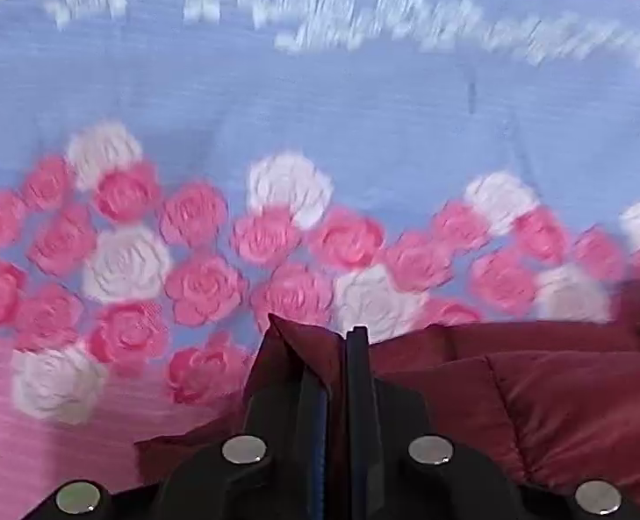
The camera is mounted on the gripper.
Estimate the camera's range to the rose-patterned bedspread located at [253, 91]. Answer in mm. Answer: Its depth is about 260 mm.
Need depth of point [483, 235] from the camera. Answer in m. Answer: Roughly 0.229 m.
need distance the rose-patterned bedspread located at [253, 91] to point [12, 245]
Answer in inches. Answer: Looks like 5.5 in.
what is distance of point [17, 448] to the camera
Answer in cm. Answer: Maybe 15.2 cm.
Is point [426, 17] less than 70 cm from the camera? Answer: Yes.
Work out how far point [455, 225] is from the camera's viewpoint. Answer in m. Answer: Somewhere near 0.232 m.
